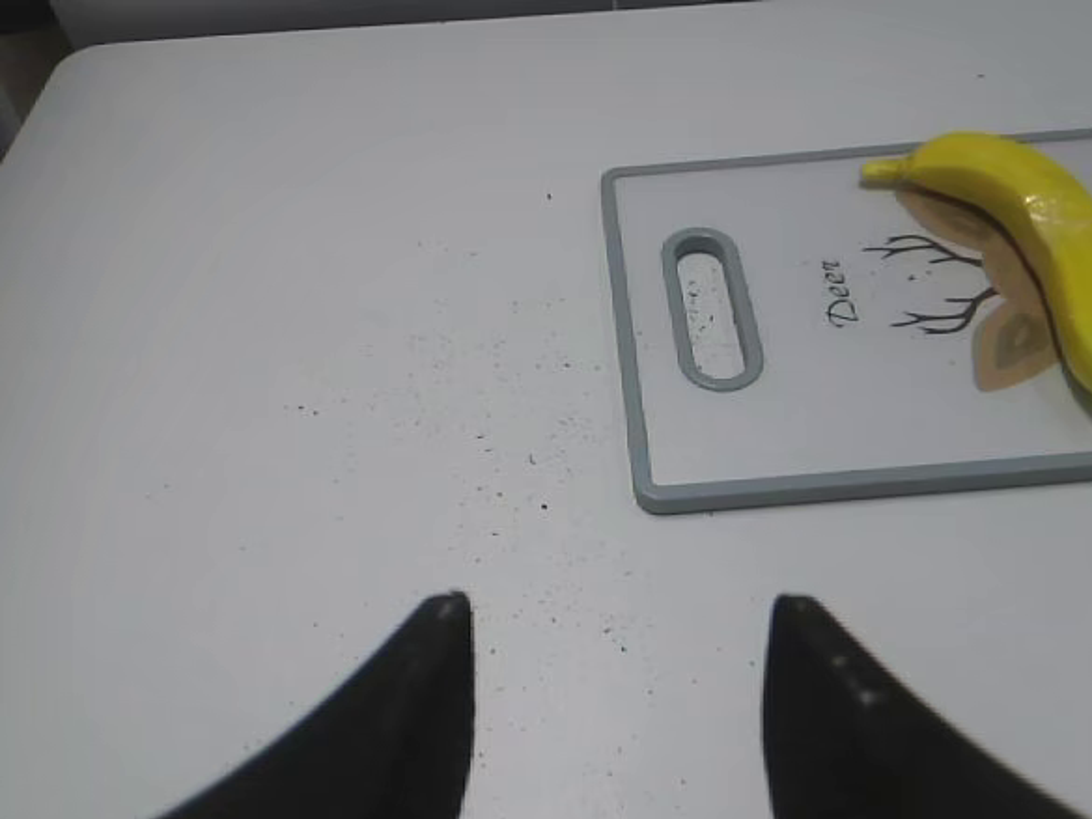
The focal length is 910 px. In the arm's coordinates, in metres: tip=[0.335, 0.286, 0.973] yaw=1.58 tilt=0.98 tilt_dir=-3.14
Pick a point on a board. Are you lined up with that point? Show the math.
Board: pixel (896, 431)
Going straight down, the gripper lands: below the picture
Gap right in the picture ≈ 0.126 m
Gap up in the picture ≈ 0.185 m
Picture right, in the arm's axes = (cos(yaw), sin(yaw)) = (cos(1.58), sin(1.58)) = (-0.009, 1.000)
Picture up, in the arm's axes = (-sin(yaw), cos(yaw)) = (-1.000, -0.009)
Move = gap right × picture right + gap up × picture up = 0.126 × (-0.009, 1.000) + 0.185 × (-1.000, -0.009) = (-0.186, 0.124) m
Goal = tip + move = (0.335, 0.286) + (-0.186, 0.124) = (0.149, 0.410) m
Length of the move = √((-0.186)² + 0.124²) = 0.224 m
Lined up (within 0.02 m)? 0.224 ≥ 0.02, so no
